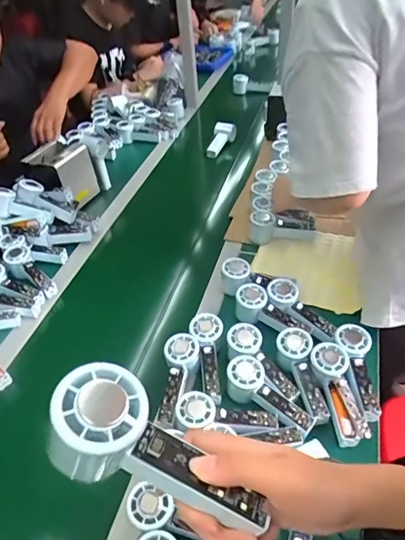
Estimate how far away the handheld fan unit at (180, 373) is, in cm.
68.1
